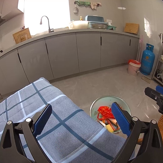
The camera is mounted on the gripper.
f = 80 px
est. distance the grey floor near (107,85) to the trash bowl near (107,99): 721 millimetres.
distance the surface at (113,47) to the surface at (140,94): 930 millimetres.
the trash bowl near (107,99) depth estimate: 427 millimetres.
the grey floor near (107,85) depth from viewpoint: 1109 millimetres.
the surface at (23,91) z distance from camera: 333 millimetres.
the surface at (45,70) observed depth: 1059 millimetres.
